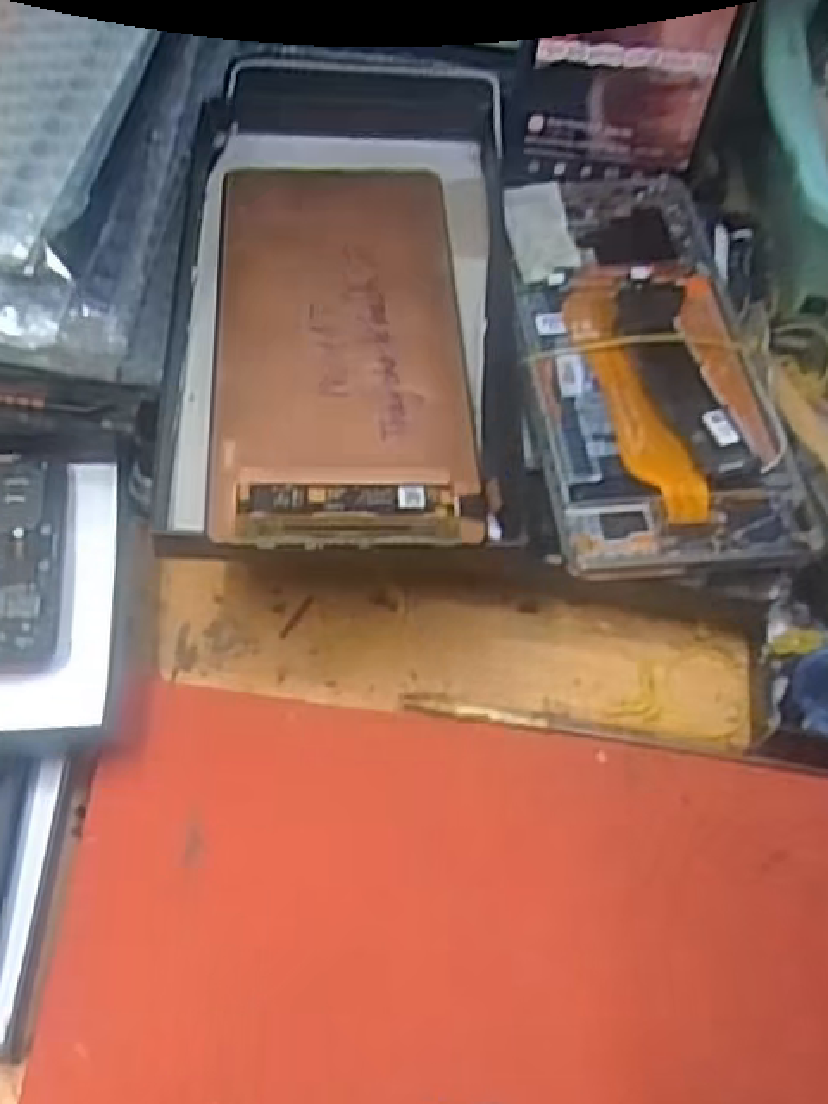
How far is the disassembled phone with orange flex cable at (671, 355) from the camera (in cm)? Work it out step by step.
Opposite edges: (588, 182), (692, 573)
True span ≈ 13.0 cm
Span in the image = √((692 − 588)² + (573 − 182)²) = 405 px
Focal length ≈ 1080 px
Distance from the camera = focal length × true span ÷ span in the image = 1080 × 13.0 ÷ 405 = 34.7 cm
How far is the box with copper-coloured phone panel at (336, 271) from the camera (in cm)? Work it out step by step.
Opposite edges: (318, 55), (318, 549)
True span ≈ 15.8 cm
Span in the image = 549 − 55 = 494 px
Distance from the camera = focal length × true span ÷ span in the image = 1080 × 15.8 ÷ 494 = 34.5 cm
